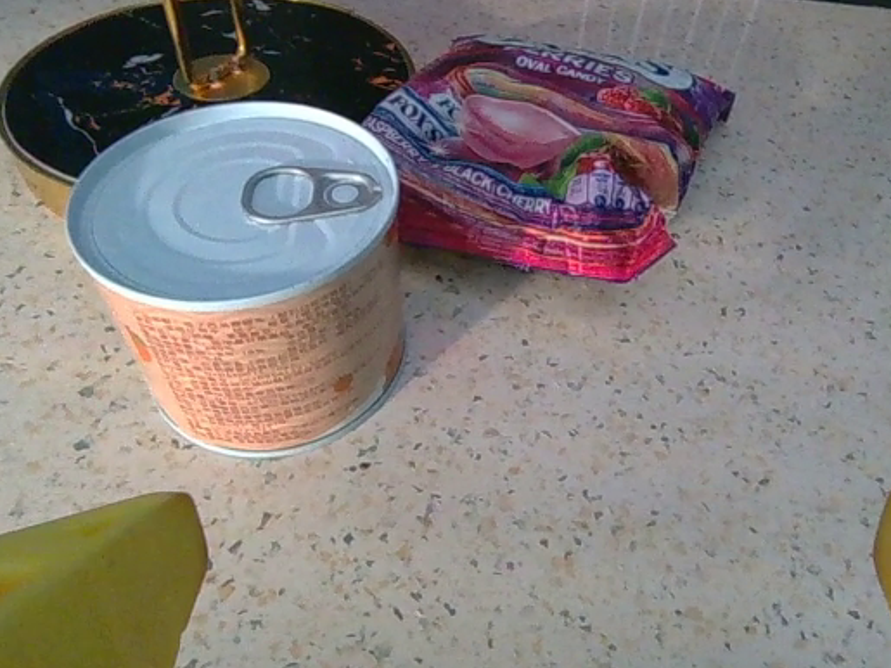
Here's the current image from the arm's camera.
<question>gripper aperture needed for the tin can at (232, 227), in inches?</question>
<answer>2.8 in</answer>
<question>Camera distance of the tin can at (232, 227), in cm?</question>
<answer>15.5 cm</answer>
